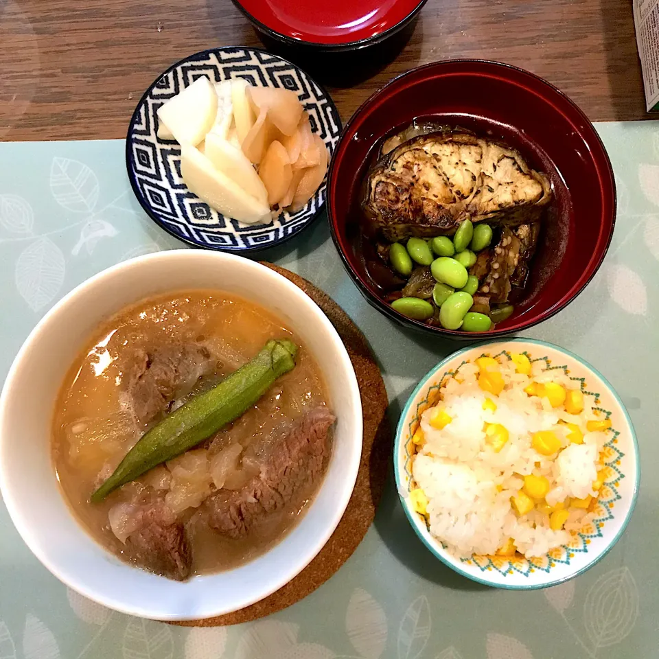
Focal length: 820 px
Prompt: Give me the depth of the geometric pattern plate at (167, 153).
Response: Estimated at 41.7 centimeters.

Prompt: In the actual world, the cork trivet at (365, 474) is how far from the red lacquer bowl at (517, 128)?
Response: Straight line: 18.7 centimeters.

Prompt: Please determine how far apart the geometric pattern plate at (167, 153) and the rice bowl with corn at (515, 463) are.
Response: I'd say 22.8 centimeters.

